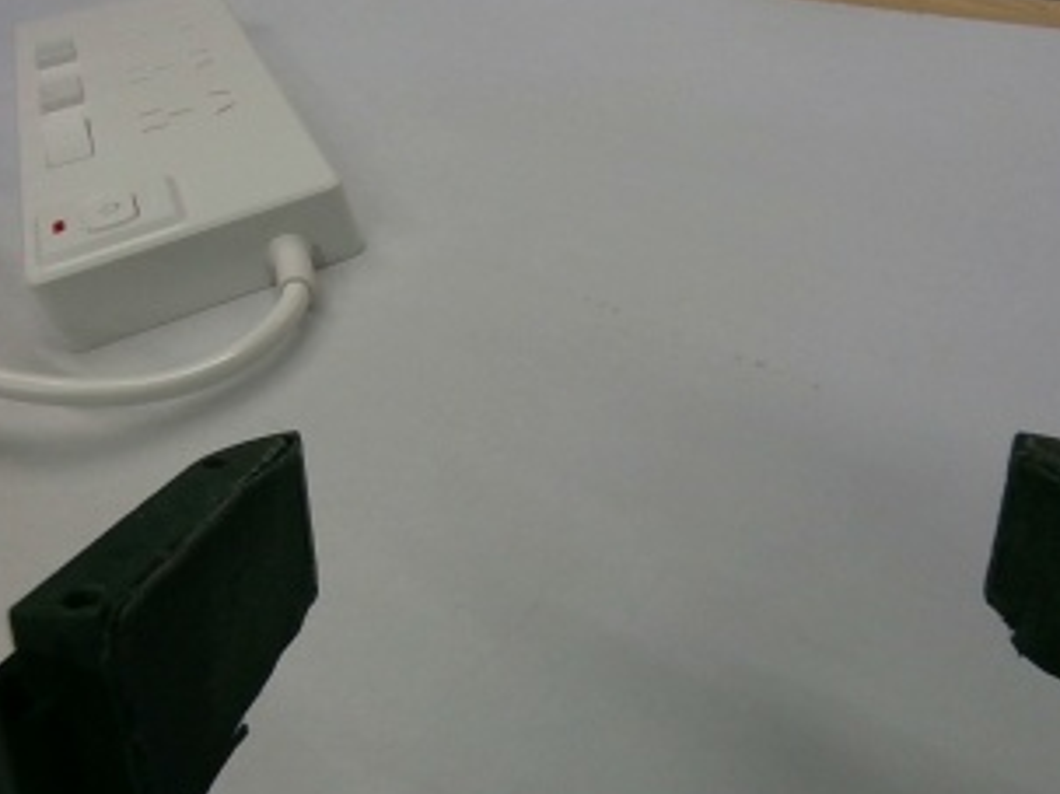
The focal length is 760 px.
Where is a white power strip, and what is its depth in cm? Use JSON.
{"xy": [169, 148], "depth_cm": 23.5}
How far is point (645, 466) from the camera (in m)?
0.17
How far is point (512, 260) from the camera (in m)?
0.23
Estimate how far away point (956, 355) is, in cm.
18.7
